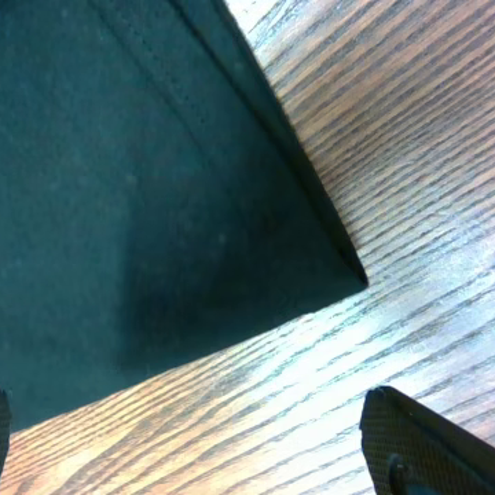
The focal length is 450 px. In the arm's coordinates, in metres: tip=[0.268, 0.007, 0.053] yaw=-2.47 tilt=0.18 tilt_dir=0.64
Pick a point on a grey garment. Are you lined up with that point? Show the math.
Grey garment: pixel (52, 233)
Going straight down, the gripper lands at: (218, 273)
Offset right in the image ≈ -0.059 m
Offset up in the image ≈ 0.009 m
Image right, in the arm's axes = (cos(yaw), sin(yaw)) = (cos(-2.47), sin(-2.47)) = (-0.783, -0.622)
Image up, in the arm's axes = (-sin(yaw), cos(yaw)) = (0.622, -0.783)
Move = offset right × image right + offset up × image up = -0.059 × (-0.783, -0.622) + 0.009 × (0.622, -0.783) = (0.052, 0.030) m
New position = tip + move = (0.268, 0.007) + (0.052, 0.030) = (0.320, 0.037) m
Distance to move = √(0.052² + 0.030²) = 0.060 m
Lined up (within 0.02 m)? 0.060 ≥ 0.02, so no
